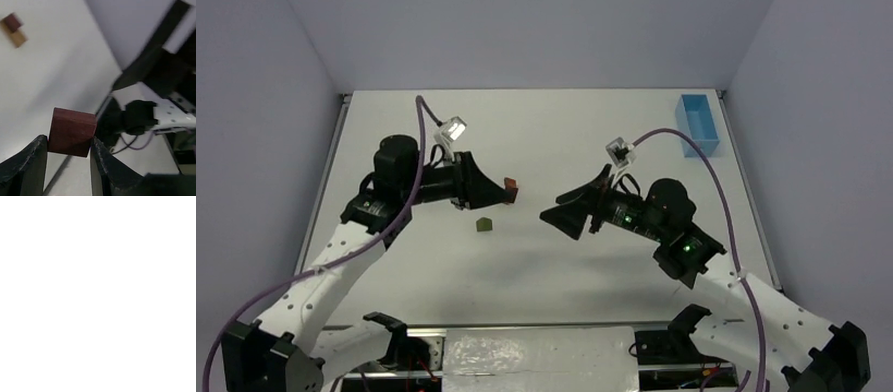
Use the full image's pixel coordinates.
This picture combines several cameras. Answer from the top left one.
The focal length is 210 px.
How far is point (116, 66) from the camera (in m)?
0.78
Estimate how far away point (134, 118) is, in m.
0.52
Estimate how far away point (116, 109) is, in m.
0.68
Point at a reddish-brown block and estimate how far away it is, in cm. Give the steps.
Position in the image: (72, 131)
Edge pixels: (50, 129), (93, 137)
Span in pixels = √((93 − 50)² + (137 − 129)²) = 44 px
Physical span ≈ 3.0 cm
Distance = focal length × physical span / span in pixels = 210 × 3.0 / 44 = 14.3 cm
